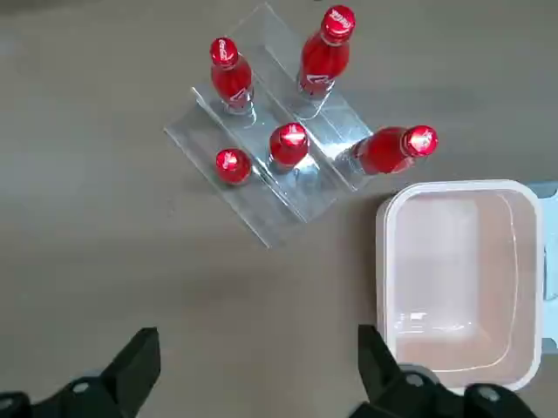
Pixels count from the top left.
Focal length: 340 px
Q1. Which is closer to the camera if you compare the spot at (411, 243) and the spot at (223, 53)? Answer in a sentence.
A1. The spot at (223, 53) is nearer the lens.

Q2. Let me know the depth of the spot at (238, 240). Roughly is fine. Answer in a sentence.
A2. The depth is 64 centimeters.

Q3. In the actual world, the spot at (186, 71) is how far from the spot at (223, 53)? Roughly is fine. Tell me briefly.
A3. Around 30 centimeters, point to point.

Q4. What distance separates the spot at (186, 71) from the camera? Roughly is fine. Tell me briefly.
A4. Estimated at 62 centimeters.

